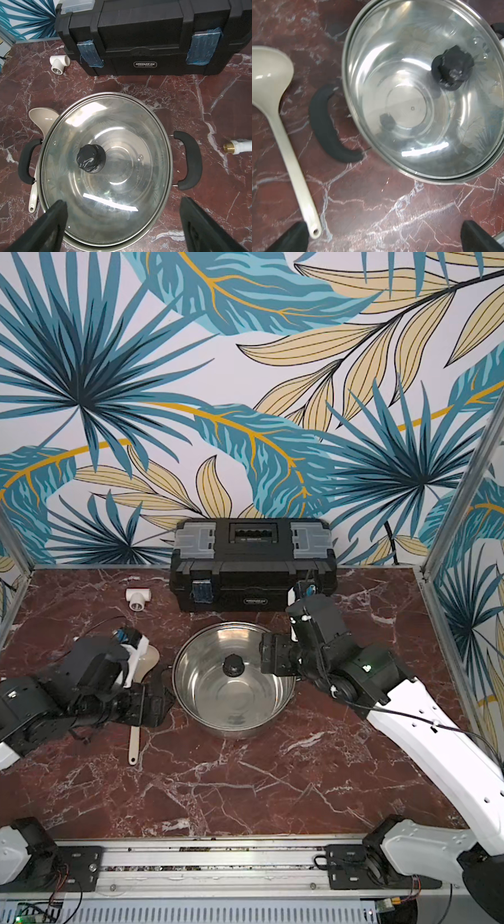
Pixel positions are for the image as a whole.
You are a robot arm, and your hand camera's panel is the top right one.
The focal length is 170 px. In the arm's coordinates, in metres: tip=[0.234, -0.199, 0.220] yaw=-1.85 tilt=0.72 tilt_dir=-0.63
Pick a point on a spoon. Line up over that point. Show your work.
Spoon: at (287, 148)
Going straight down, the gripper lands at: (348, 186)
Offset right in the image ≈ -0.095 m
Offset up in the image ≈ 0.057 m
Image right, in the arm's axes = (cos(yaw), sin(yaw)) = (cos(-1.85), sin(-1.85)) = (-0.276, -0.961)
Image up, in the arm's axes = (-sin(yaw), cos(yaw)) = (0.961, -0.276)
Move = offset right · image right + offset up · image up = -0.095 · (-0.276, -0.961) + 0.057 · (0.961, -0.276) = (0.081, 0.076) m
Goal = tip + move = (0.234, -0.199) + (0.081, 0.076) = (0.315, -0.123) m
Length of the move = √(0.081² + 0.076²) = 0.111 m
Already lined up (within 0.02 m)? 0.111 ≥ 0.02, so no
